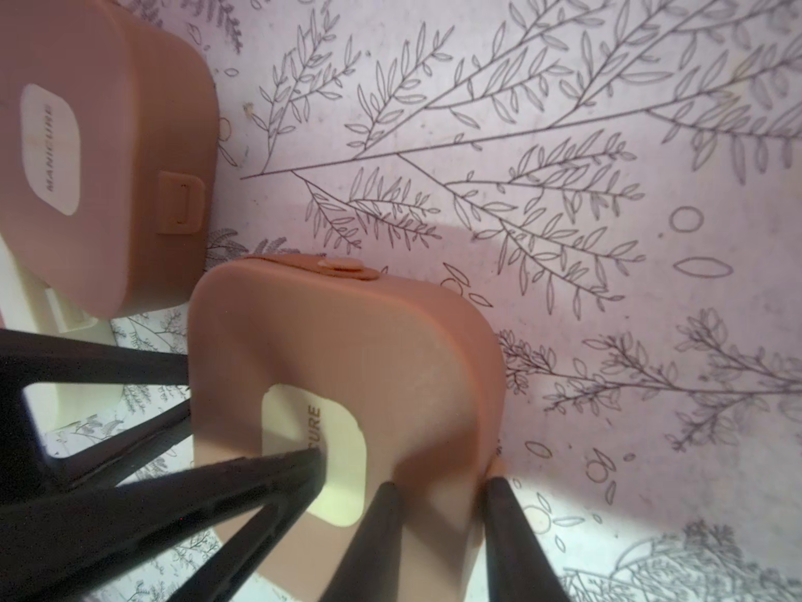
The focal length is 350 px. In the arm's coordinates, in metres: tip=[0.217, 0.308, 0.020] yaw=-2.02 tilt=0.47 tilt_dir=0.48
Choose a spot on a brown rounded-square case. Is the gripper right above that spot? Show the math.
Brown rounded-square case: at (95, 161)
Where the gripper would land: (444, 505)
Error right in the image ~ -0.132 m
Error up in the image ~ 0.090 m
Image right, in the arm's axes = (cos(yaw), sin(yaw)) = (cos(-2.02), sin(-2.02)) = (-0.434, -0.901)
Image up, in the arm's axes = (-sin(yaw), cos(yaw)) = (0.901, -0.434)
Move = error right * image right + error up * image up = -0.132 * (-0.434, -0.901) + 0.090 * (0.901, -0.434) = (0.138, 0.080) m
Target = tip + move = (0.217, 0.308) + (0.138, 0.080) = (0.355, 0.388) m
Distance to move = sqrt(0.138**2 + 0.080**2) = 0.160 m
Lined up (within 0.02 m)? 0.160 >= 0.02, so no
